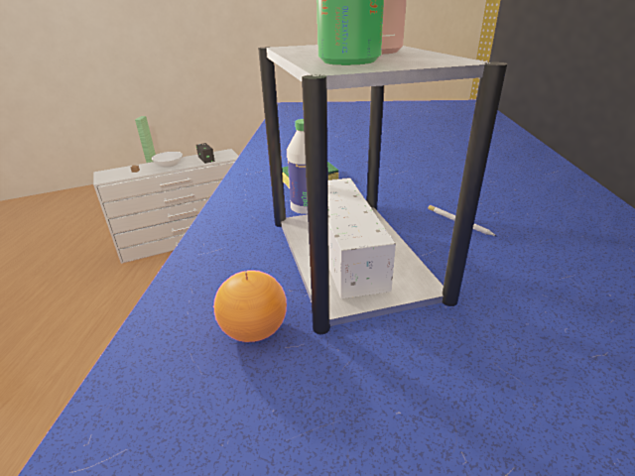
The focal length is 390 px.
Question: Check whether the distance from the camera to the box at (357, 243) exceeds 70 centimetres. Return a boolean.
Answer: false

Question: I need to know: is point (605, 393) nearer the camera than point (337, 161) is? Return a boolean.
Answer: true

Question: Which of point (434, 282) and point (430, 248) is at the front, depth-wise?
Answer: point (434, 282)

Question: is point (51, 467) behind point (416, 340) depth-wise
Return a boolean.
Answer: false

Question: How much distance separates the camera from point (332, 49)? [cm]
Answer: 36.1

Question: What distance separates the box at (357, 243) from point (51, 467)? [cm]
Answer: 35.6

